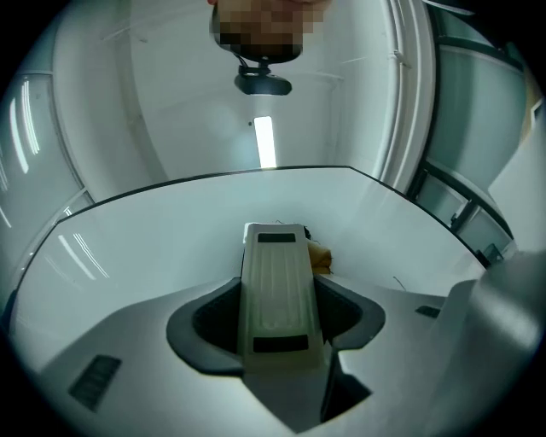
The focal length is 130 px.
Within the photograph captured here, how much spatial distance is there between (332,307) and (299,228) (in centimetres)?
6.3

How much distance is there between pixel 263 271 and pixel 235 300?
0.089 feet

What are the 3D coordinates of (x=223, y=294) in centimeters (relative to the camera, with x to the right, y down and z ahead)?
(-2.9, 4.3, 6.3)

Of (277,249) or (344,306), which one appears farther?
(277,249)

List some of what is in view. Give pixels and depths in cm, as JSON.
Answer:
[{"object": "eraser", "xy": [321, 257], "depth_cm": 10.7}]

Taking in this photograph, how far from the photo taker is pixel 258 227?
4.12 inches

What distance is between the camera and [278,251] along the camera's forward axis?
97 millimetres

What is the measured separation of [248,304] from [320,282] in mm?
48

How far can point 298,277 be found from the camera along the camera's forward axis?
8.6cm

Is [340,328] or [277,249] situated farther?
[277,249]

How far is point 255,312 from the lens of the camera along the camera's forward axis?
0.071m

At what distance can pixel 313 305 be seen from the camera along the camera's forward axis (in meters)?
0.077

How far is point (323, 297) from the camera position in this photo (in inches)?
2.79

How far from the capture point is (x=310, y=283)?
0.083 m

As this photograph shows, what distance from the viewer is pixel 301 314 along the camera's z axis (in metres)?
0.075

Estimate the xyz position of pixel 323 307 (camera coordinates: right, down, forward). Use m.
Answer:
(0.031, 0.058, 0.070)

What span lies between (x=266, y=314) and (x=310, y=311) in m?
0.030
